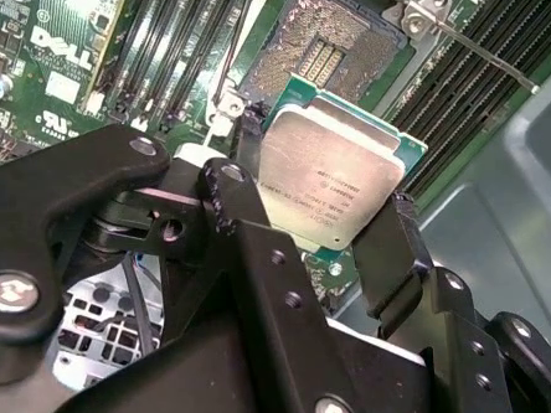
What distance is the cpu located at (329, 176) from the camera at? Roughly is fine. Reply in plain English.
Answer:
From the lens, the cpu located at (329, 176) is about 14 centimeters away.
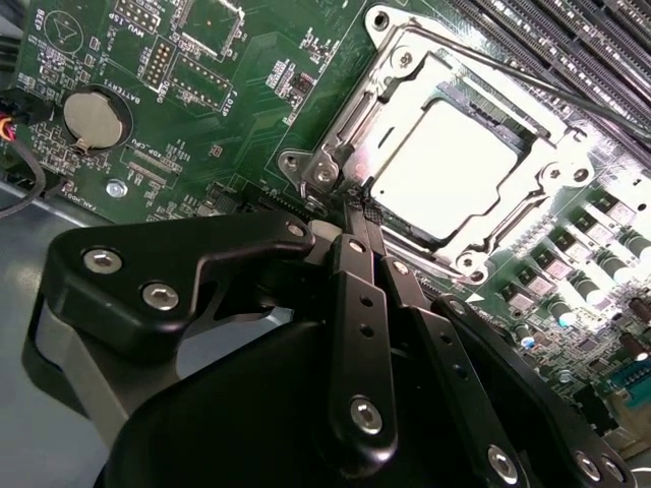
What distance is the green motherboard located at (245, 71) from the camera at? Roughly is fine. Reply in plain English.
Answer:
From the lens, the green motherboard located at (245, 71) is about 14 centimeters away.
